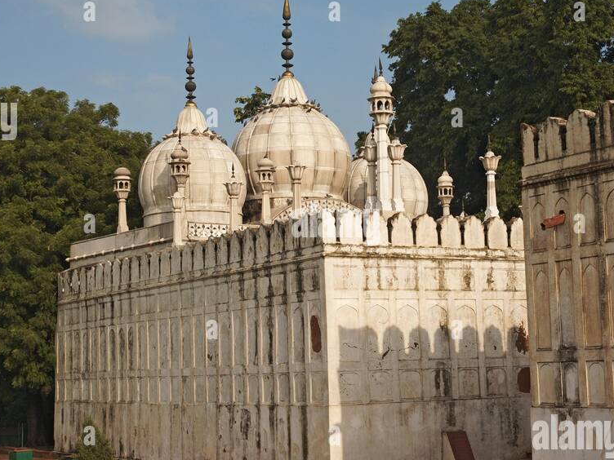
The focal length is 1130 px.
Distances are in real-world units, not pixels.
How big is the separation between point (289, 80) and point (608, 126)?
27144mm

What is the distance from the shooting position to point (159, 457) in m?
33.3

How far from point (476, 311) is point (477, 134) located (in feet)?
83.8

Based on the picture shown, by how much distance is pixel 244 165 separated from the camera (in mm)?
42285

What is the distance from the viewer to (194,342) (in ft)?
103

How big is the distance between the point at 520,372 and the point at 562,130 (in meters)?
11.0

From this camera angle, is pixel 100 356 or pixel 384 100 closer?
pixel 384 100

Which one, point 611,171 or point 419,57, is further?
point 419,57

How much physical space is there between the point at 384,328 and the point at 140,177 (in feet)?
63.8

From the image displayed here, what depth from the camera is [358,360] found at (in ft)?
85.0

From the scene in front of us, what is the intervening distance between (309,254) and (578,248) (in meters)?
9.15

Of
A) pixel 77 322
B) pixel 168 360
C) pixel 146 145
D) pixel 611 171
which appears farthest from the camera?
pixel 146 145

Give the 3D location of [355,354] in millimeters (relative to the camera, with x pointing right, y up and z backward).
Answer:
(1121, -2873, -25876)

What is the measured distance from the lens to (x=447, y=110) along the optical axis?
55.2 meters

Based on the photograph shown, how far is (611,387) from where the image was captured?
679 inches

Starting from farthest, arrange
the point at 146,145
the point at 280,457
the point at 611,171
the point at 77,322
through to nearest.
the point at 146,145 > the point at 77,322 > the point at 280,457 > the point at 611,171

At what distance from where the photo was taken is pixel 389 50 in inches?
2378

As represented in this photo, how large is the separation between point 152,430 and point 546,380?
17.7 m

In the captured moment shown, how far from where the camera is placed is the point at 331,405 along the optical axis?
2530cm

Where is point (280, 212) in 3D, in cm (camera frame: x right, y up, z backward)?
(-93, 62, -3979)

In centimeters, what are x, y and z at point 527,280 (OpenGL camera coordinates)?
(379, -86, -1919)

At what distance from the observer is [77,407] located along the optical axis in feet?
127

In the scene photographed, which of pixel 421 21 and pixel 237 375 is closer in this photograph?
pixel 237 375
